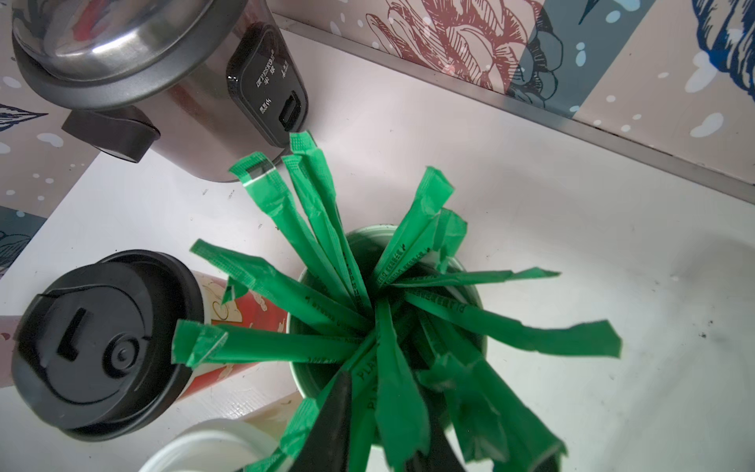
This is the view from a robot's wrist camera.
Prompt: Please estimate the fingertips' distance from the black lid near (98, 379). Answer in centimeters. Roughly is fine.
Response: 13 cm.

